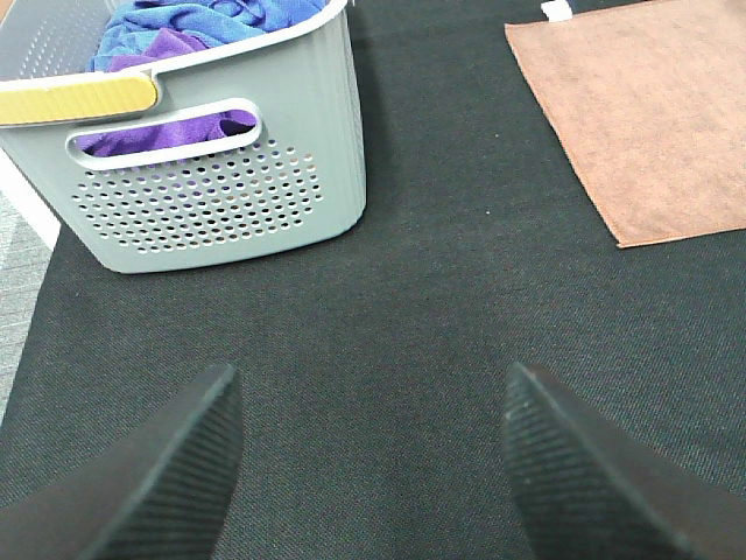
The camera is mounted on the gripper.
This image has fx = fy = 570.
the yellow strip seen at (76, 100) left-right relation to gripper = Left
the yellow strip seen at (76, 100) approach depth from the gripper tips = 24 cm
